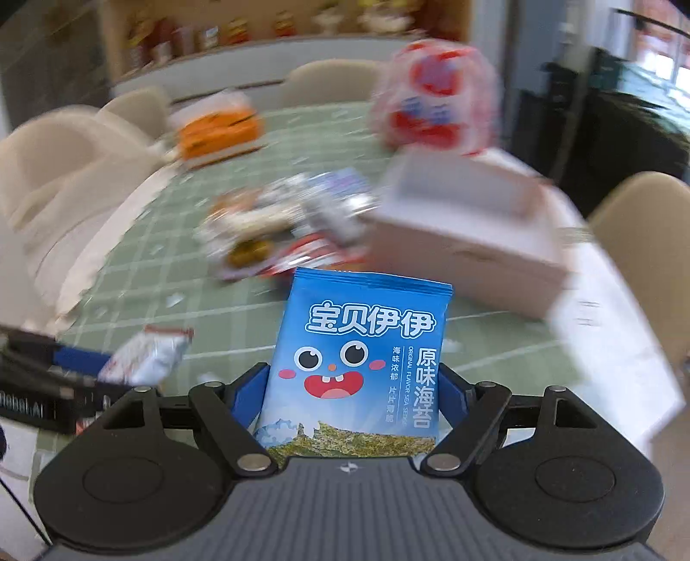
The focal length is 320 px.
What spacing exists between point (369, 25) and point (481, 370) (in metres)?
1.571

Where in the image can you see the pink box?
(466, 225)

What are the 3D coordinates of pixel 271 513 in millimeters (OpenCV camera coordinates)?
(-13, 37, 43)

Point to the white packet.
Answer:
(147, 354)

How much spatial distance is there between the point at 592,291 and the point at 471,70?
14.75 inches

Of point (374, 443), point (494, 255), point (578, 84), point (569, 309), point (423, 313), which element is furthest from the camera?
point (578, 84)

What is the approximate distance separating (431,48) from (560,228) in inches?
13.96

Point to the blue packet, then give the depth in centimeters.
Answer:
(362, 358), 12.1 centimeters

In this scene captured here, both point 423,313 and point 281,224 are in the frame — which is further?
point 281,224

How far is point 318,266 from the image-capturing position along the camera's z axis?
0.314 meters

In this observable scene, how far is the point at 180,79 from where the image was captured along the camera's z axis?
1.059m

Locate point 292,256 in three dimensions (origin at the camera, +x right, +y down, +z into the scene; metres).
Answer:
(-0.056, -0.034, 0.316)

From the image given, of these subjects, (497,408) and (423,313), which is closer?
(497,408)

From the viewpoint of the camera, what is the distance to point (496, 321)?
283 millimetres

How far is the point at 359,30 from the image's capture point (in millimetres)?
1181

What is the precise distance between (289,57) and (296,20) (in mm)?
325

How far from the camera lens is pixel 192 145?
1.578ft

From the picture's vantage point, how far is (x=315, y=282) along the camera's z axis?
13.8cm

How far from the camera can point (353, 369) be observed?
0.119 metres

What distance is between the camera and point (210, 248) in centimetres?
30.5
